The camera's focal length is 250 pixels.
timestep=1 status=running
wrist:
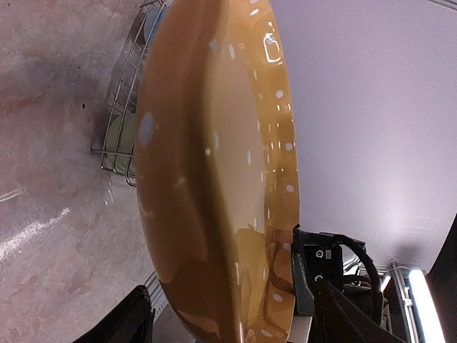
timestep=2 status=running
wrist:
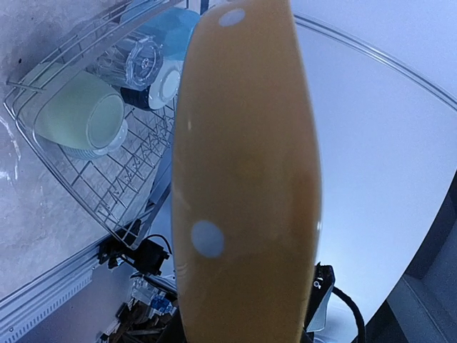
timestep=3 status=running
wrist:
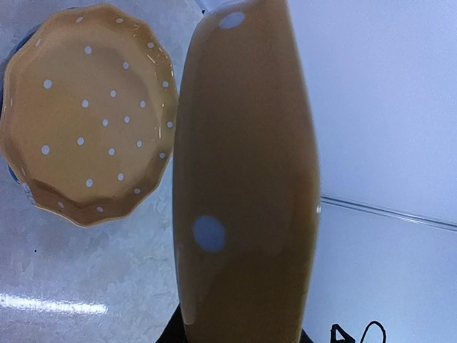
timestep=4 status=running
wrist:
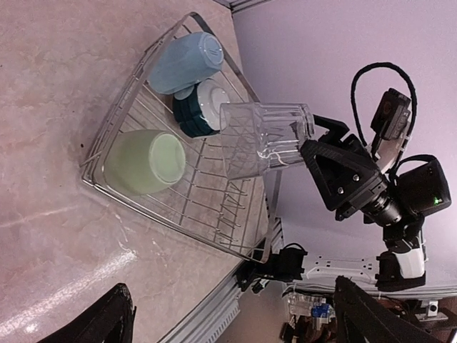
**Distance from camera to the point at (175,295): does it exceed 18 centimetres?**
Yes

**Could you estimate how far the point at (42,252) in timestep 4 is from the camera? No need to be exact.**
Looking through the camera, the point at (42,252) in timestep 4 is about 24 centimetres away.

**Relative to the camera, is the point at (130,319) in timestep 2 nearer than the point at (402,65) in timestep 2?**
No

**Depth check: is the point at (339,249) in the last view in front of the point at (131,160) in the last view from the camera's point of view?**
No

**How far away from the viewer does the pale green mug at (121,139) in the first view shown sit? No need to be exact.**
Seen from the camera, the pale green mug at (121,139) in the first view shown lies at a depth of 28 centimetres.

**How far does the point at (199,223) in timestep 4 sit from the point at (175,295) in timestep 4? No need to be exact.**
Taking depth into account, the point at (175,295) in timestep 4 and the point at (199,223) in timestep 4 are 15 centimetres apart.

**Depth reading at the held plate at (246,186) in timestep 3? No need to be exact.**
As far as I can tell, the held plate at (246,186) in timestep 3 is 5 centimetres from the camera.

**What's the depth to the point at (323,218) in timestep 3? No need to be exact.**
The camera is separated from the point at (323,218) in timestep 3 by 103 centimetres.

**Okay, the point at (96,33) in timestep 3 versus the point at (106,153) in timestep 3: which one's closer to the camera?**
In the comparison between the point at (96,33) in timestep 3 and the point at (106,153) in timestep 3, the closer to the camera is the point at (96,33) in timestep 3.

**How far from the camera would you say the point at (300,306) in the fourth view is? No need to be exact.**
The z-distance from the camera to the point at (300,306) in the fourth view is 93 centimetres.

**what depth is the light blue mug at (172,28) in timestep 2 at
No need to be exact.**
The camera is separated from the light blue mug at (172,28) in timestep 2 by 27 centimetres.

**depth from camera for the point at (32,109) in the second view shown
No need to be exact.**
The point at (32,109) in the second view shown is at a depth of 15 centimetres.

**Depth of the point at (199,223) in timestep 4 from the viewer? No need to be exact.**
The z-distance from the camera to the point at (199,223) in timestep 4 is 50 centimetres.

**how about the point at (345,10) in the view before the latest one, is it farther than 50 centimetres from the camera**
No

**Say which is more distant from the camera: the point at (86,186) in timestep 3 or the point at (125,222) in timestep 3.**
Ranking the point at (86,186) in timestep 3 and the point at (125,222) in timestep 3 by depth, the farther comes out as the point at (125,222) in timestep 3.

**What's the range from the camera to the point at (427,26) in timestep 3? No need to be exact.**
The point at (427,26) in timestep 3 is at a depth of 22 centimetres.

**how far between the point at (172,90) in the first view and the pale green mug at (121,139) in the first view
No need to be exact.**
The distance separating the point at (172,90) in the first view and the pale green mug at (121,139) in the first view is roughly 23 centimetres.

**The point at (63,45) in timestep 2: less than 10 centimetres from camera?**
No

